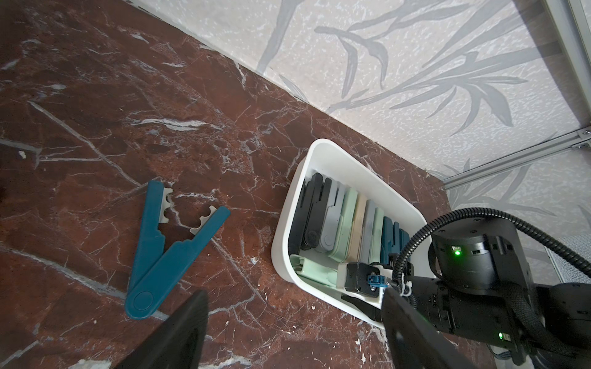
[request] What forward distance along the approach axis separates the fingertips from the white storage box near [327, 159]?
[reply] approximately 33.6cm
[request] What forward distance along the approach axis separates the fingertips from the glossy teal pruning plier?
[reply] approximately 9.8cm
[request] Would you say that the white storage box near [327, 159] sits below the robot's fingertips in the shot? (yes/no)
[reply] no
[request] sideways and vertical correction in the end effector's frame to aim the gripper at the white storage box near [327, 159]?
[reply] right by 6.8cm, then down by 6.2cm
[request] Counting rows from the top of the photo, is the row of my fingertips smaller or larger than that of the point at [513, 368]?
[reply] smaller
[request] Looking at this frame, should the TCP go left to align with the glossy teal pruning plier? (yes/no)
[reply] yes
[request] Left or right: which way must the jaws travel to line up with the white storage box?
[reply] right
